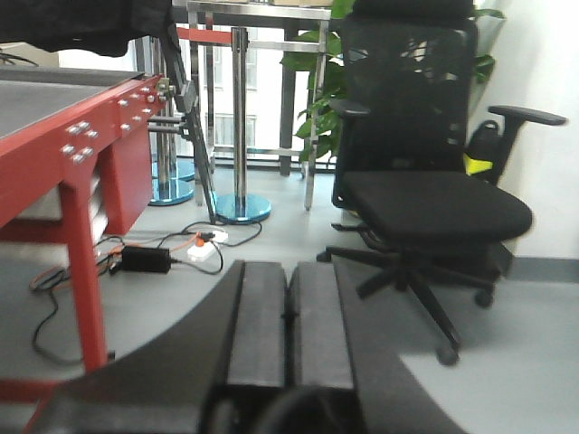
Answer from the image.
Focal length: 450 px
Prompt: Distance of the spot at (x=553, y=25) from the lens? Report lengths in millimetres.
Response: Around 1593 millimetres.

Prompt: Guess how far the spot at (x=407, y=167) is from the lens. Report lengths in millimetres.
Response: Around 1649 millimetres.

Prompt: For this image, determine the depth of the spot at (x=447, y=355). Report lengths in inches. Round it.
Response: Around 53 inches.

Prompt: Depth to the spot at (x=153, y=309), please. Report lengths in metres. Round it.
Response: Around 1.53 metres.

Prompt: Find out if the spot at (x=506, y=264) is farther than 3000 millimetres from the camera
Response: No.

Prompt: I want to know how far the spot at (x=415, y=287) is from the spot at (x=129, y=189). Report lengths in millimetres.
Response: Around 1002 millimetres.

